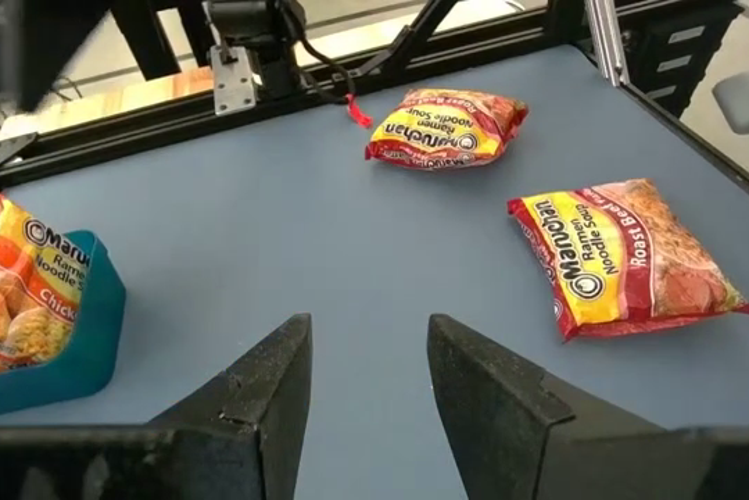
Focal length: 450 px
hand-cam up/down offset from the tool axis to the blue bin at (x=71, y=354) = down: 115 millimeters
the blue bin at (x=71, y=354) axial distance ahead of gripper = 169 millimeters
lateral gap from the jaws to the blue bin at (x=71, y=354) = left: 189 millimeters
